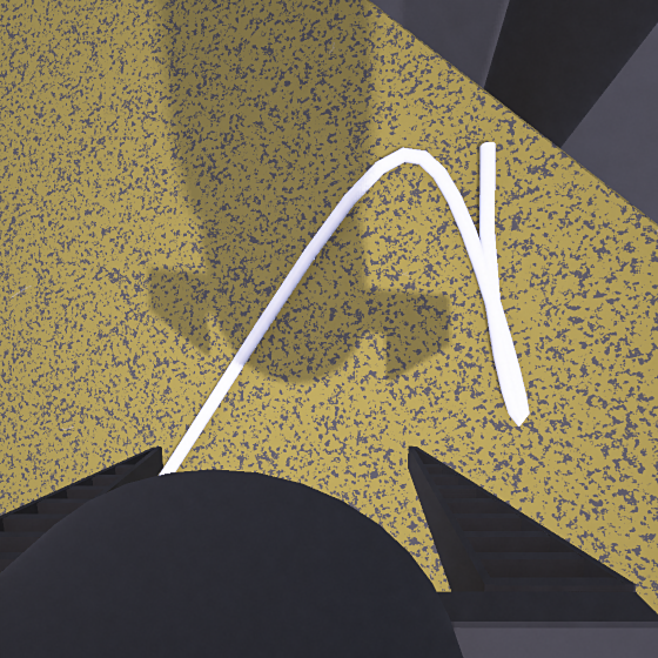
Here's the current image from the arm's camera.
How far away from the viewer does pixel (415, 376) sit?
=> About 15.7 centimeters.
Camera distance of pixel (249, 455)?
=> About 17.2 centimeters.
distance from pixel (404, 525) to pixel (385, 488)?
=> About 1.7 centimeters.
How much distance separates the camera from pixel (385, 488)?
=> About 15.7 centimeters.
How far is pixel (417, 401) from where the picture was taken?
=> About 15.6 centimeters.
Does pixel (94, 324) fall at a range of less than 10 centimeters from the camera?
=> No.
